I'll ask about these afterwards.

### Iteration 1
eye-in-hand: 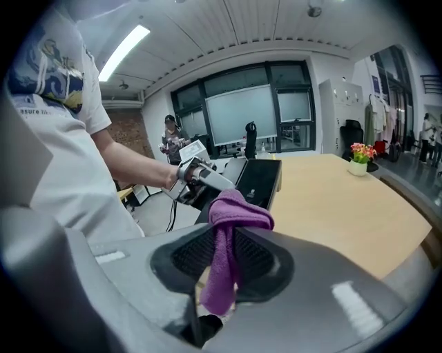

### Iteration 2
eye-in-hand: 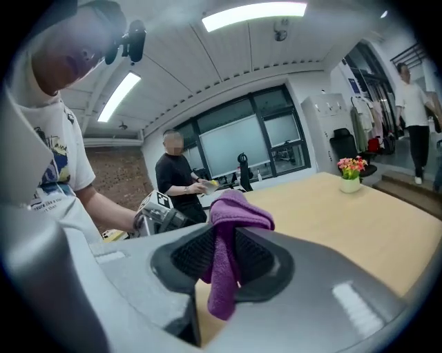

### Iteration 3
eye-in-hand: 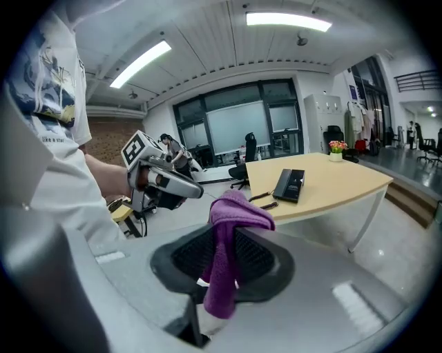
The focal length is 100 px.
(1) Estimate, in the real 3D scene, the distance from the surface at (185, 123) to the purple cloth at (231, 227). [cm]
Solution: 317.9
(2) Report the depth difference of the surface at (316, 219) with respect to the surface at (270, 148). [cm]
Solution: -162.5
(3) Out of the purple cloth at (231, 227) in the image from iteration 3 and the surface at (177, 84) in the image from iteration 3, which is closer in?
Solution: purple cloth at (231, 227) in the image from iteration 3
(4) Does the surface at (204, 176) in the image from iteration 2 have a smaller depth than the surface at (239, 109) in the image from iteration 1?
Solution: no
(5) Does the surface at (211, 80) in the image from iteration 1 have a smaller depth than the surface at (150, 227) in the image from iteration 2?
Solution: no
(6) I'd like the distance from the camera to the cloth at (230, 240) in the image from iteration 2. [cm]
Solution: 9.7
